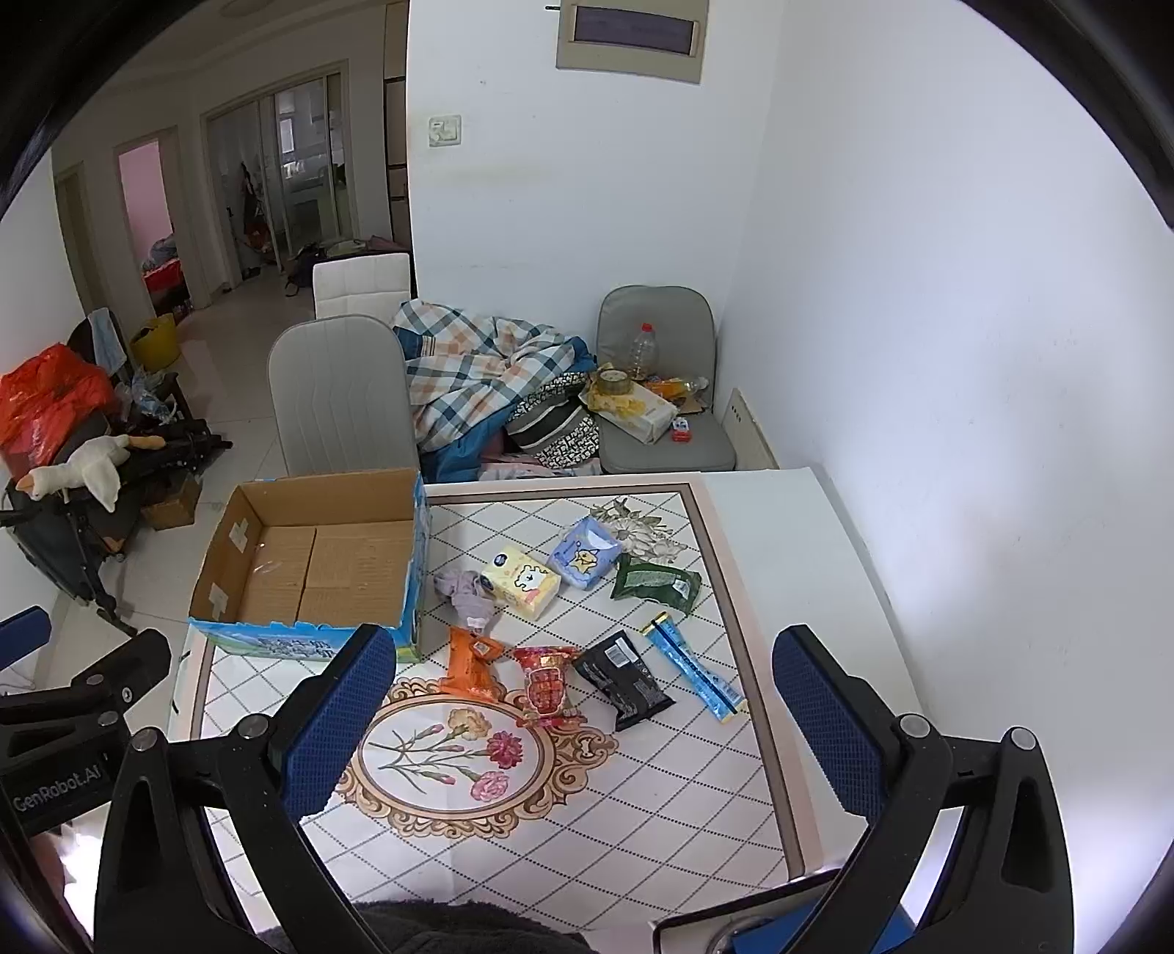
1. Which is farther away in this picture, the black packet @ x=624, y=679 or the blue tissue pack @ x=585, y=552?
blue tissue pack
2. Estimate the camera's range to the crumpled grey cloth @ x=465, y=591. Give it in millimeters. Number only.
622
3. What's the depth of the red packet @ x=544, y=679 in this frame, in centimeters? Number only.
56.2
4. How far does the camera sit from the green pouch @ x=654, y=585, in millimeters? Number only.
663
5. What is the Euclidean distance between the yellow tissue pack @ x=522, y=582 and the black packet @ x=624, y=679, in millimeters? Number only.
195
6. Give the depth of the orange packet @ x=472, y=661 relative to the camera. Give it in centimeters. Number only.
54.7
